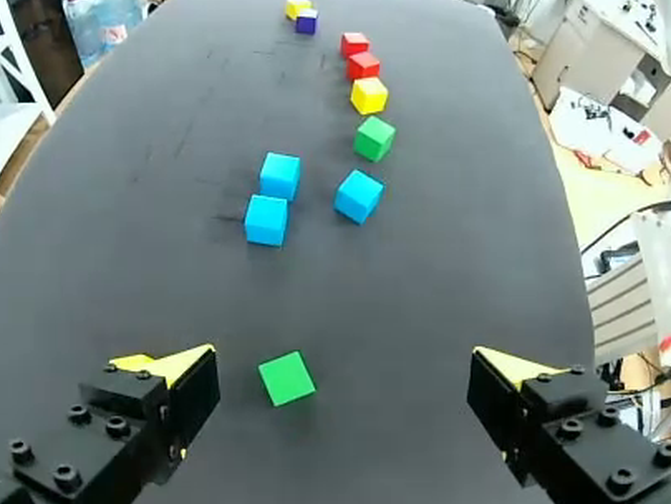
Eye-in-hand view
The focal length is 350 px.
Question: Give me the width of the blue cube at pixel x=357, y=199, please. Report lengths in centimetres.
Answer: Somewhere near 3.5 cm.

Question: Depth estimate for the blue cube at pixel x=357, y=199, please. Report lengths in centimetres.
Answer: The blue cube at pixel x=357, y=199 sits about 30.0 cm away.

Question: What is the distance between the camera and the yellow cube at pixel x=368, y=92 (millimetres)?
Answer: The depth is 376 mm.

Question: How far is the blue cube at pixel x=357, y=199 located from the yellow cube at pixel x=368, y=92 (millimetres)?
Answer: About 151 mm apart.

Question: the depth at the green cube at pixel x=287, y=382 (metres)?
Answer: I'd estimate 0.217 m.

